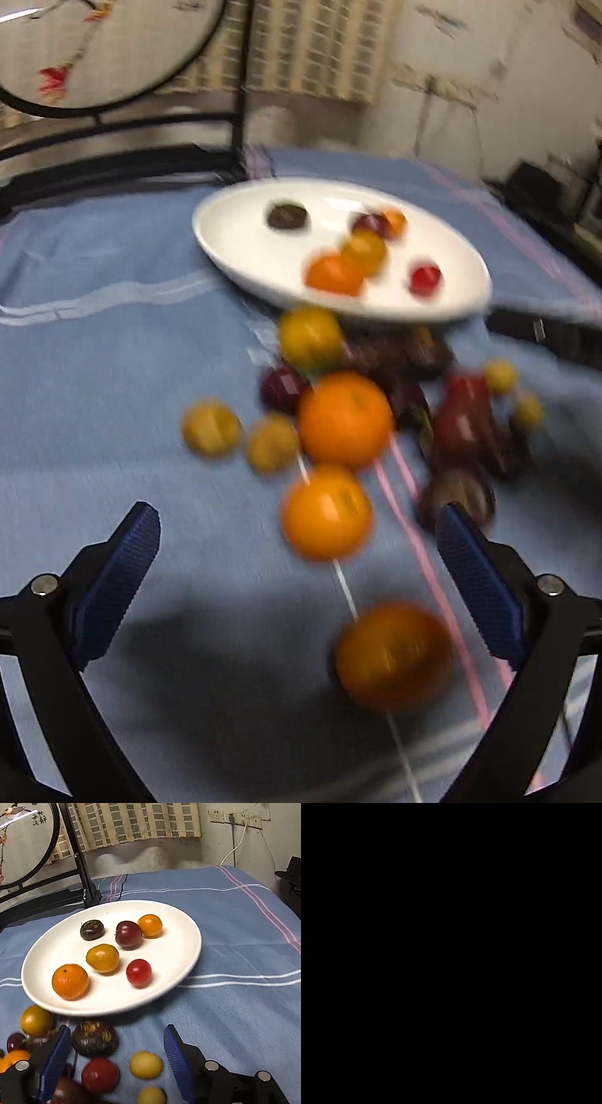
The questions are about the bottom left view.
Question: The dark red plum at [128, 934] and the dark brown fruit at [92, 929]: distance?
Answer: 0.08 m

Question: Tell me the distance from the viewpoint to the round bird-painting screen at [8, 837].
Answer: 0.30 m

Question: The yellow-orange citrus at [102, 958]: less than 0.1 m from camera?
Answer: No

Question: Depth order question: does the dark brown fruit at [92, 929] come after the blue striped tablecloth at [256, 1017] going away from the camera?
Answer: Yes

Question: Has the white plate at [181, 942] got more than 0.6 m of space between it and the camera?
Answer: No

